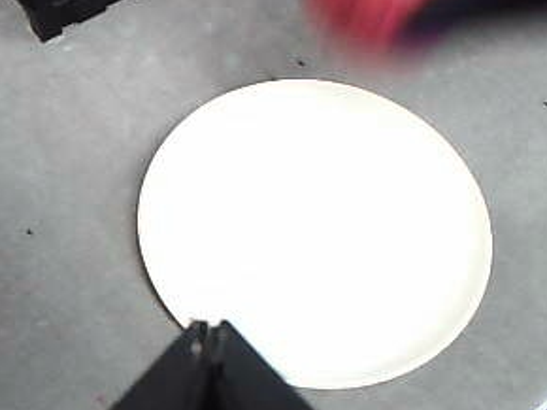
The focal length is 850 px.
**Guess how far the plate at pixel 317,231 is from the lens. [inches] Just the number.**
19.9

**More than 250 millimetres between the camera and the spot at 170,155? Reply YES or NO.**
YES

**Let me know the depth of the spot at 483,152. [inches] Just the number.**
22.0

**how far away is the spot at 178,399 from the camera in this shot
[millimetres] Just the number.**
102

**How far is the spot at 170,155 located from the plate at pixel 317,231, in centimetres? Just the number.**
10.0

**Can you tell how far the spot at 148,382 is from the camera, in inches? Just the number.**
4.2

